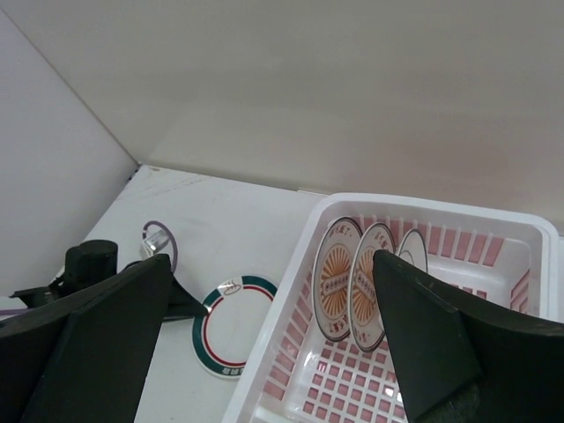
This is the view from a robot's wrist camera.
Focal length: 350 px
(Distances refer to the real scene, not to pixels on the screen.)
distance from the spot at (148, 47) to the spot at (25, 50) is roughly 33.2 centimeters
distance from the spot at (218, 82) to the spot at (217, 263) is roughly 34.5 centimeters
distance from the spot at (153, 316) to the spot at (391, 291) is roughly 8.7 centimeters
From the look of it, the spot at (391, 291) is 12.3 centimeters from the camera.
Of the two, the spot at (25, 50) and the spot at (145, 172), the one nearest the camera is the spot at (25, 50).
From where the picture was taken, the spot at (217, 263) is about 70.7 centimeters away.
The spot at (153, 316) has a depth from the camera of 12.8 centimeters.
Relative to the camera, the spot at (218, 82) sits at a depth of 59.9 centimeters.
